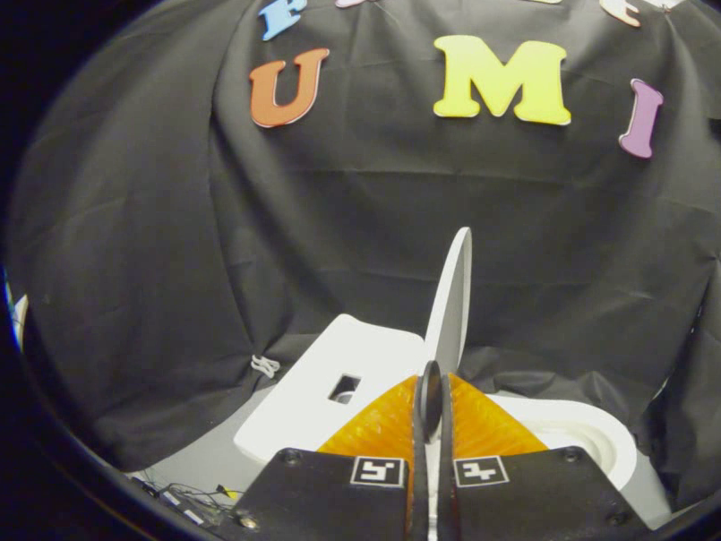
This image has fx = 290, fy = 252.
Operator: As seen in the photo, which lies farther from the camera: the surface at [673, 311] or the surface at [199, 267]?
Robot: I'd go with the surface at [199, 267].
Operator: The surface at [673, 311] and the surface at [391, 120]: distance?
Robot: Roughly 107.9 cm in a straight line.
Operator: Find the depth of the surface at [545, 225].
Robot: About 66.2 cm from the camera.
Operator: Let me know the depth of the surface at [391, 120].
Robot: About 69.2 cm from the camera.
Operator: What's the length of the vector from the surface at [502, 128] to the surface at [418, 139]?
Robot: 22.7 cm
Operator: I need to know: is the surface at [418, 139] nearer the camera than the surface at [513, 360] is? Answer yes or no.
Robot: Yes.
Operator: does the surface at [502, 128] sit further than 130 cm away from the lens
Answer yes or no.
Robot: No.
